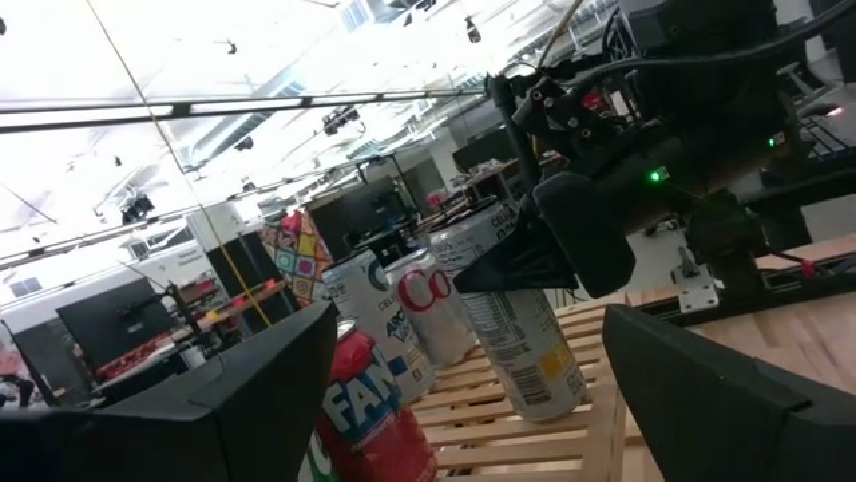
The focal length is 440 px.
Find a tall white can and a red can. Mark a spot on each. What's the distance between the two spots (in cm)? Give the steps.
Tall white can: at (355, 281), depth ≈ 40.9 cm
Red can: at (369, 433), depth ≈ 26.2 cm
Offset in the image plane ≈ 8.7 cm
Depth offset = 40.9 - 26.2 = 14.7 cm
Distance = √(offset in the image plane² + depth offset²) = √(8.7² + 14.7²) = 17.1 cm
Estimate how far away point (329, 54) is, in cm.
467.2
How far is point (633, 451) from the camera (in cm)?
46.8
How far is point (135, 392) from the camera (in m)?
2.854
